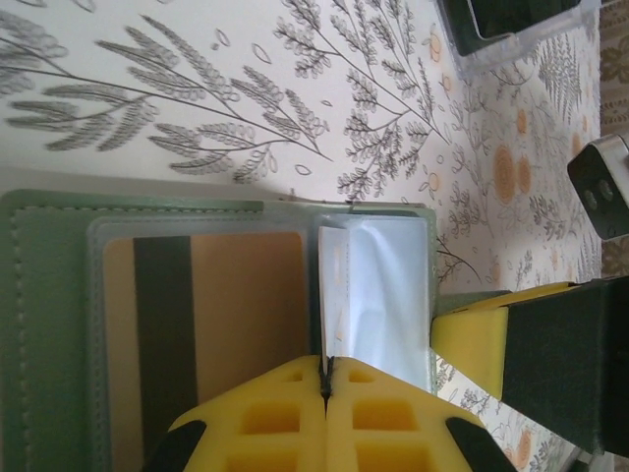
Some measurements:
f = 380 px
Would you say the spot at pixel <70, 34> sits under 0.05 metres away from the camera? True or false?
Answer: False
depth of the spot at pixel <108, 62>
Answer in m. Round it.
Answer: 0.08
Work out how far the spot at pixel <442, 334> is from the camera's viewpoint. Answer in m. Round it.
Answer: 0.17
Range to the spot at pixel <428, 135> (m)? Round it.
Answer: 0.18
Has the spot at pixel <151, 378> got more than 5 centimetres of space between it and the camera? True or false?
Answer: True
